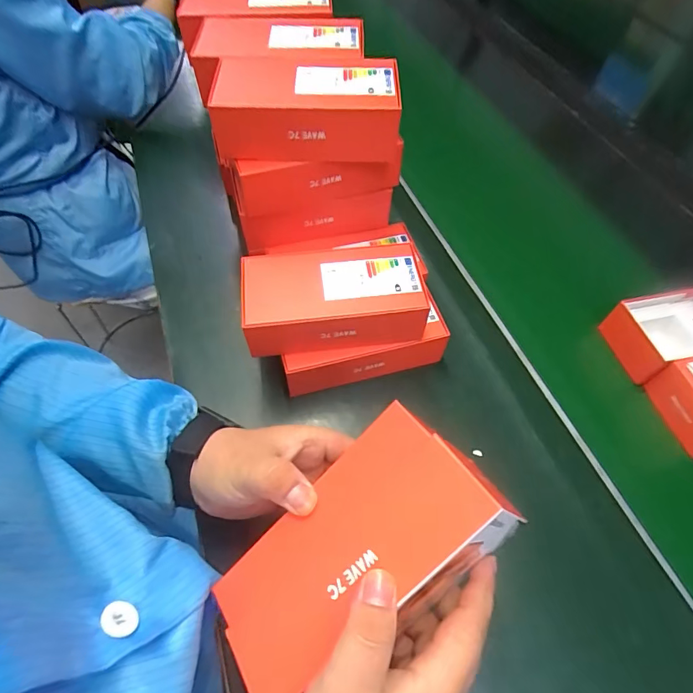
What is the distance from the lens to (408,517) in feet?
0.850

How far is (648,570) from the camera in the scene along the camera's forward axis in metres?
0.406

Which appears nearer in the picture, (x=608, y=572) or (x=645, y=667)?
(x=645, y=667)

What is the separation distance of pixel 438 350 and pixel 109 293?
689 millimetres

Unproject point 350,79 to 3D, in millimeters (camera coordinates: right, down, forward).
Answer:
(4, -274, 453)

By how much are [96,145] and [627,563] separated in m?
0.969

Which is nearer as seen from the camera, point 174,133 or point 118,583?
point 118,583

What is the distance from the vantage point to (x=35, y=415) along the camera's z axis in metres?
0.328

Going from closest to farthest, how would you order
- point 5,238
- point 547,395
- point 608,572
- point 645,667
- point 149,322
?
point 645,667
point 608,572
point 547,395
point 5,238
point 149,322

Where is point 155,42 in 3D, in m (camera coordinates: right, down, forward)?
(-0.296, -0.470, 0.684)

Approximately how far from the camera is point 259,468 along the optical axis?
0.943 ft

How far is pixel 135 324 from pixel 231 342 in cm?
87.5

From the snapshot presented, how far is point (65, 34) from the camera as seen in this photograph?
58.8 cm

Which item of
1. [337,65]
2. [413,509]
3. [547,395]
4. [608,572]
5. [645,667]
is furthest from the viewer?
[547,395]

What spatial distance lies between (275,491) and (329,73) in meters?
0.412

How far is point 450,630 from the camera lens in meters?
0.250

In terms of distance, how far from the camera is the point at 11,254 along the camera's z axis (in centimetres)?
81.2

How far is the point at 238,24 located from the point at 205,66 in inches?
2.74

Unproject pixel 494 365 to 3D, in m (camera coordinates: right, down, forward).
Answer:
(0.178, 0.022, 0.533)

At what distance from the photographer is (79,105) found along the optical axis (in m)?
0.658

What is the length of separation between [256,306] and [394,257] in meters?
0.154

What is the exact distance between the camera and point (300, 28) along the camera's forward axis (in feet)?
1.649

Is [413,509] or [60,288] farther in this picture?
[60,288]
